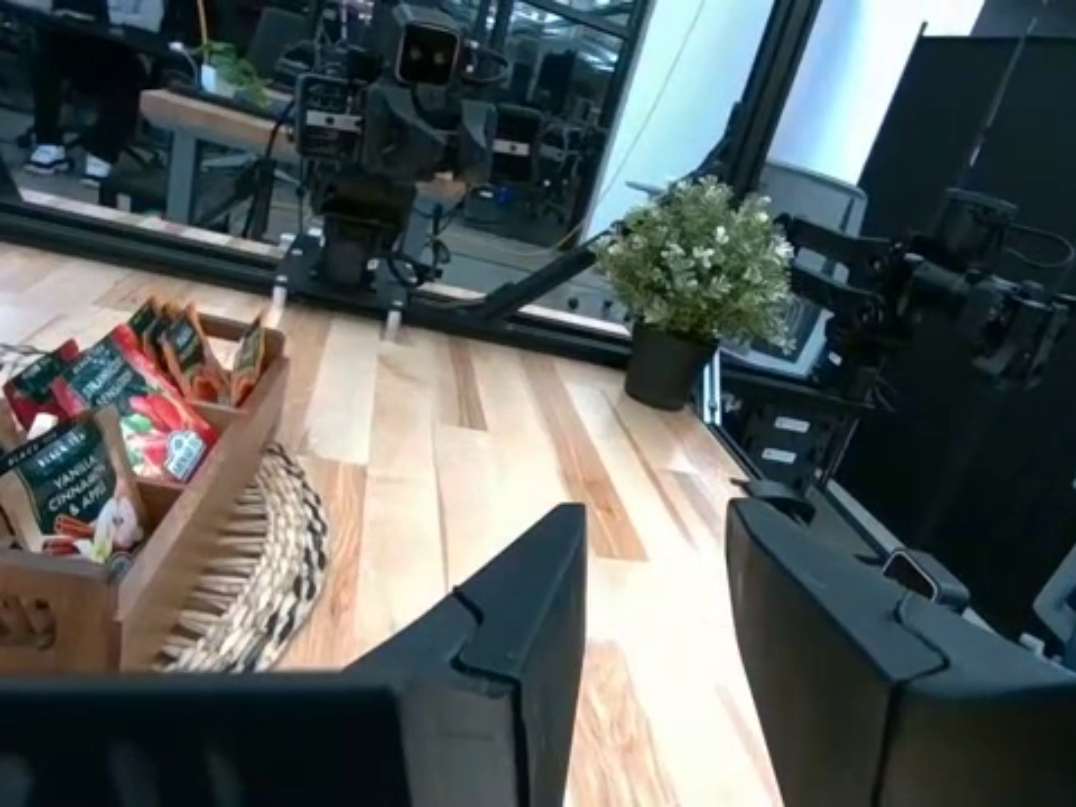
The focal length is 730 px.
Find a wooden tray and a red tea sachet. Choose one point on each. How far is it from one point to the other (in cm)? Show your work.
Wooden tray: pixel (115, 615), depth ≈ 23.3 cm
Red tea sachet: pixel (110, 377), depth ≈ 30.9 cm
Offset in the image plane ≈ 9.6 cm
Depth offset = 30.9 − 23.3 = 7.6 cm
Total distance = √(offset in the image plane² + depth offset²) = √(9.6² + 7.6²) = 12.2 cm
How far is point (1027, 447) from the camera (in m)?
2.294
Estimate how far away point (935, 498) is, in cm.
261.3
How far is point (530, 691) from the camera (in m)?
0.064
